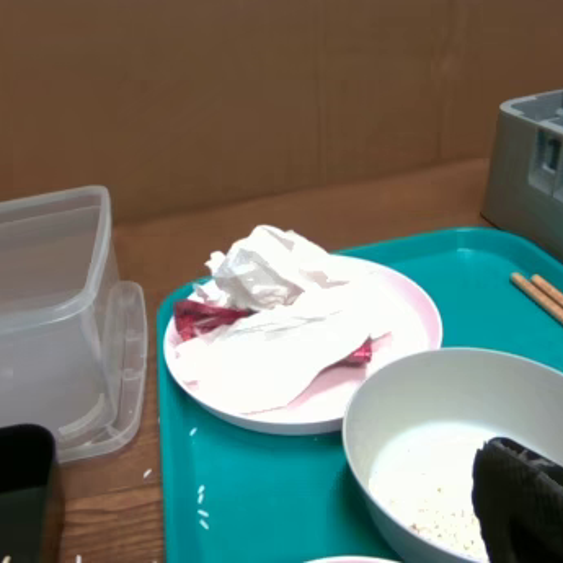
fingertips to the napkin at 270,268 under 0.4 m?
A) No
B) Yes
B) Yes

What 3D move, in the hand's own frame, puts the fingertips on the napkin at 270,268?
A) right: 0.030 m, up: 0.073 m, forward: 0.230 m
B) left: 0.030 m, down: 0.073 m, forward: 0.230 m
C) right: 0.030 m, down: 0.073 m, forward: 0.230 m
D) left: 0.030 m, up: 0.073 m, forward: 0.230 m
C) right: 0.030 m, down: 0.073 m, forward: 0.230 m

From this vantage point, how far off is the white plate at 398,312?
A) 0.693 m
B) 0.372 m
B) 0.372 m

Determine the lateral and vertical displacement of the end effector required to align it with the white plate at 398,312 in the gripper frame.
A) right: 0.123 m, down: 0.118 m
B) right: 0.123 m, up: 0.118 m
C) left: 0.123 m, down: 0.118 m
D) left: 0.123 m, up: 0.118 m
A) right: 0.123 m, down: 0.118 m

